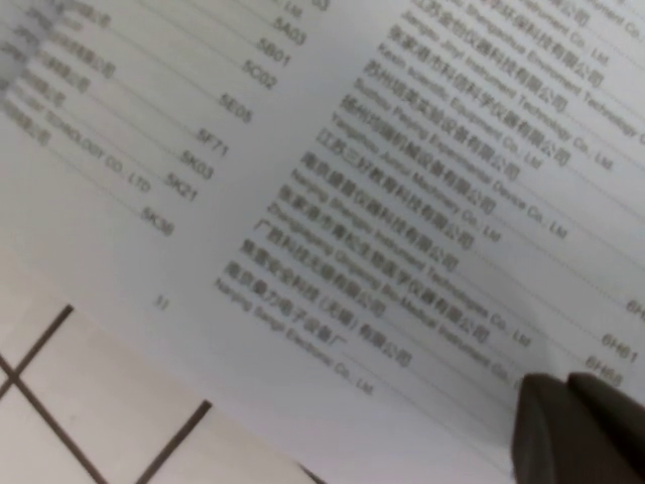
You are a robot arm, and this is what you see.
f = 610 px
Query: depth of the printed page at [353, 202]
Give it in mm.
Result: Approximately 143 millimeters.
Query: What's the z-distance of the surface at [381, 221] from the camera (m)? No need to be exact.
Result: Approximately 0.14 meters.
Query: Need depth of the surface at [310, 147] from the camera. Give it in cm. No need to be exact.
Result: Approximately 15 centimeters.
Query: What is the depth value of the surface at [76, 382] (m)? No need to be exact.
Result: Approximately 0.16 meters.
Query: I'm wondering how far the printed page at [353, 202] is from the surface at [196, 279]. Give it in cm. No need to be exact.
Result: Approximately 4 centimeters.
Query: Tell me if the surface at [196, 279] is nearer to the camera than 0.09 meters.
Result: Nope.
